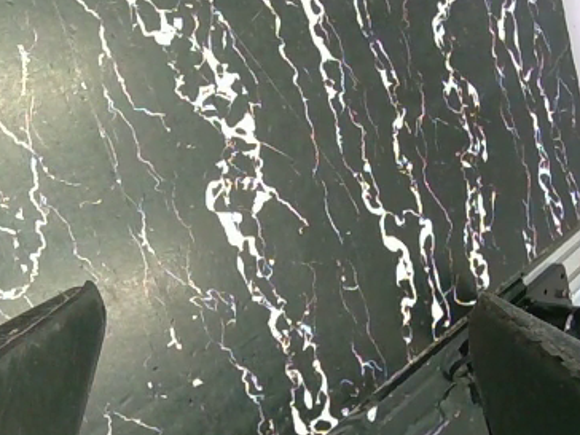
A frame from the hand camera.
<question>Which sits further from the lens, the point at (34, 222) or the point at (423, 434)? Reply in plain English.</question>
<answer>I'd go with the point at (423, 434).</answer>
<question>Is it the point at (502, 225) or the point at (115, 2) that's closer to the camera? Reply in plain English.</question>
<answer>It's the point at (115, 2).</answer>
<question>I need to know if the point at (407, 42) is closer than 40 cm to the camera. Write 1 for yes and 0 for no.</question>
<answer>0</answer>
